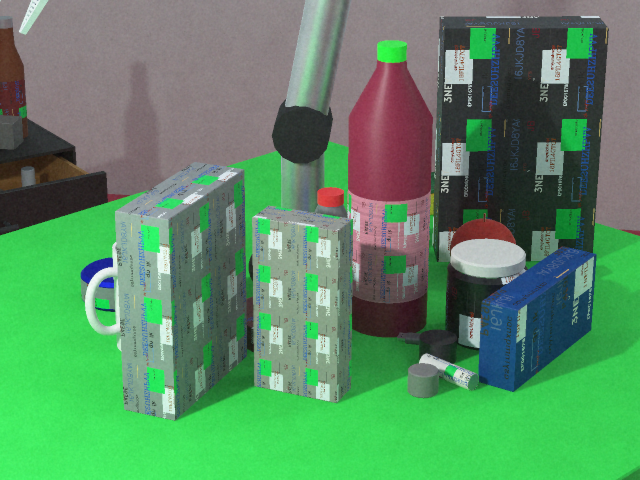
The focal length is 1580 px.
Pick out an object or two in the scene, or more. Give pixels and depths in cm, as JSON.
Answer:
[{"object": "jar", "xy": [477, 283], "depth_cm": 163.4}, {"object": "battery", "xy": [452, 372], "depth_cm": 158.4}]

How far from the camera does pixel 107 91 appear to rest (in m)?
4.460

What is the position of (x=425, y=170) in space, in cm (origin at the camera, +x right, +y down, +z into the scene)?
(11.0, -7.2, 164.7)

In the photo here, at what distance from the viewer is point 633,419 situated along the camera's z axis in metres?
1.524

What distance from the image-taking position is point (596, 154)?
6.068 feet

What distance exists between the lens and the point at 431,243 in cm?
195.2

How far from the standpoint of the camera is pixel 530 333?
1580 millimetres

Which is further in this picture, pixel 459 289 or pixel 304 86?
pixel 304 86

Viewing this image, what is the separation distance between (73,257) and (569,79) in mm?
624

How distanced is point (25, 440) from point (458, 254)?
0.487 metres

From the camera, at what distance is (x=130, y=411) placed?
1.536 meters

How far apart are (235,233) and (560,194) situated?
0.470 metres

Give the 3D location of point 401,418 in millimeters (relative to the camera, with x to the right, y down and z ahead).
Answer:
(78, 172, 1524)

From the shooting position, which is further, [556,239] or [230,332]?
[556,239]

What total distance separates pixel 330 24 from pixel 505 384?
0.480 m

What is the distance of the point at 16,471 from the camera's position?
142.7 centimetres

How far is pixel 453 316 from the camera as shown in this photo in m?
1.666

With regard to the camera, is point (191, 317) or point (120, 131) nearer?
point (191, 317)
